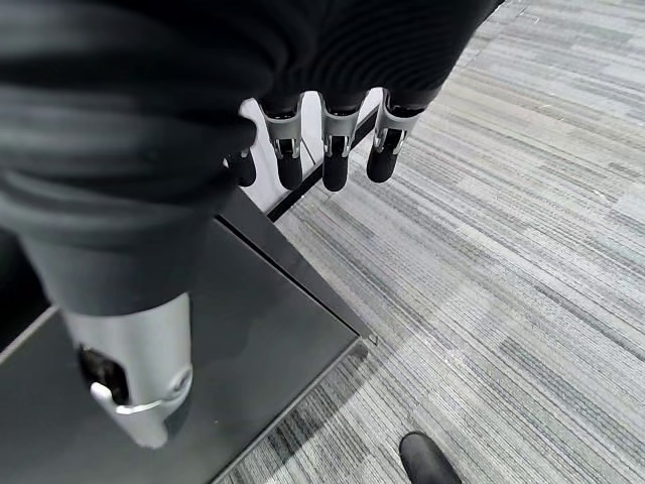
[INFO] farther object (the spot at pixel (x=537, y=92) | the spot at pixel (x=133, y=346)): The spot at pixel (x=537, y=92).
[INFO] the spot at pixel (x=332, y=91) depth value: 9cm.
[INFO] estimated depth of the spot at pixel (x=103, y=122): 5cm.
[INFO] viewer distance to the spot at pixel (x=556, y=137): 72cm.
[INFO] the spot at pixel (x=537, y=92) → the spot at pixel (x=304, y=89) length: 98cm.
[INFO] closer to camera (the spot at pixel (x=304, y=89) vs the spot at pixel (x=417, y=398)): The spot at pixel (x=304, y=89).
